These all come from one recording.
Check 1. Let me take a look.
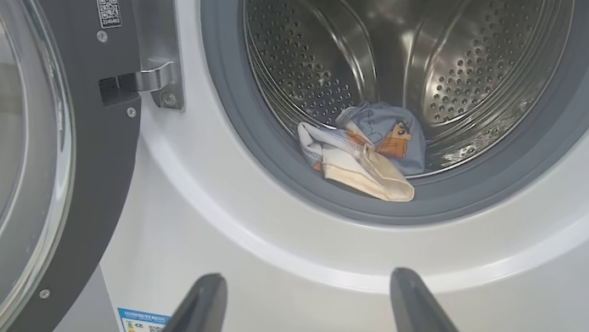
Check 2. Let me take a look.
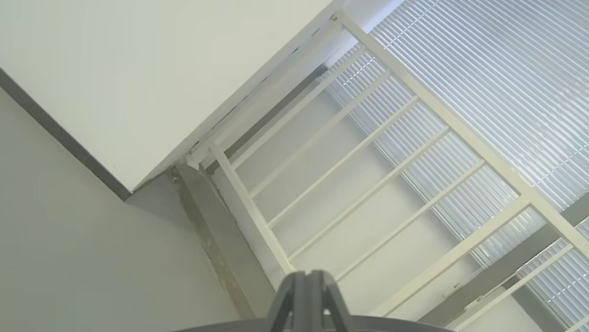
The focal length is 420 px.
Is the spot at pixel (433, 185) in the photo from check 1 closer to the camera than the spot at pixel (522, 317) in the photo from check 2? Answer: Yes.
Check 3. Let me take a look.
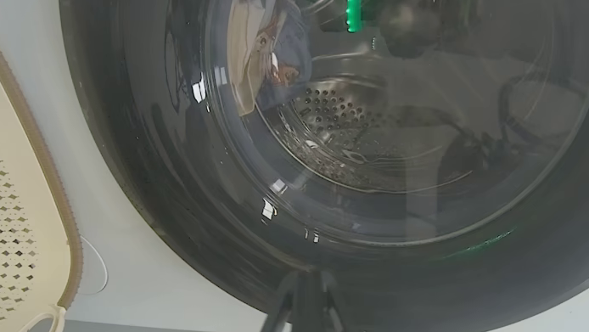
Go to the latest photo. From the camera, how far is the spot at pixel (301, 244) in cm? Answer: 37.2 cm.
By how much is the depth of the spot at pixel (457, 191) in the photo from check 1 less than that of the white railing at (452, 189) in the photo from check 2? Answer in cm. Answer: 82.9 cm.
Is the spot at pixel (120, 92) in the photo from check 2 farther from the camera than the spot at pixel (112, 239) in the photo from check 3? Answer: Yes.
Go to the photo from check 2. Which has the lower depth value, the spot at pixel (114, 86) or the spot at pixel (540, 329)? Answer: The spot at pixel (540, 329).
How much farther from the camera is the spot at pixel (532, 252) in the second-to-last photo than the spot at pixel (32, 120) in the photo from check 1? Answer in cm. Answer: 82.3 cm.
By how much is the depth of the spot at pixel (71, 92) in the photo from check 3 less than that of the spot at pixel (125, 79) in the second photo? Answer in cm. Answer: 79.8 cm.
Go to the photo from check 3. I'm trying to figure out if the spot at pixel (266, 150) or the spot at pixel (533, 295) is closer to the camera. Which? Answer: The spot at pixel (533, 295).
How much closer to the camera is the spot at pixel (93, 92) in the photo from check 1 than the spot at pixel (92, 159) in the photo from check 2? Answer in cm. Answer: 94.3 cm.
